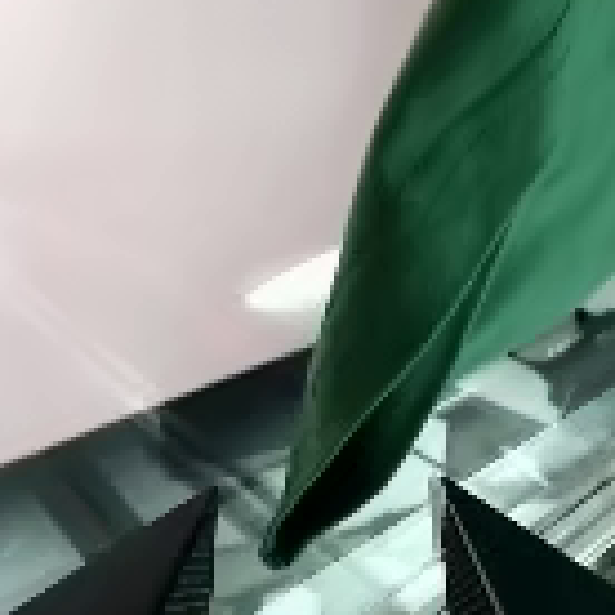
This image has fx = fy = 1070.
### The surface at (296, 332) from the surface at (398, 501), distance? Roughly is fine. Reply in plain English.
Going straight from the surface at (296, 332) to the surface at (398, 501) covers 111mm.

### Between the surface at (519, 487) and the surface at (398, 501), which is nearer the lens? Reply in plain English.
The surface at (398, 501) and the surface at (519, 487) differ in depth, and the closer of them is the surface at (398, 501).

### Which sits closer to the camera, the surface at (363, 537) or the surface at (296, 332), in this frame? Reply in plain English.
Comparing the surface at (363, 537) with the surface at (296, 332), the nearer to the camera is the surface at (296, 332).

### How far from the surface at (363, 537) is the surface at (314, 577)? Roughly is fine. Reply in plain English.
As the crow flies, the surface at (314, 577) to the surface at (363, 537) is 21mm.

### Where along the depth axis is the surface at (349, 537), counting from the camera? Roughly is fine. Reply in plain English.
The estimated depth of the surface at (349, 537) from the camera is 308mm.

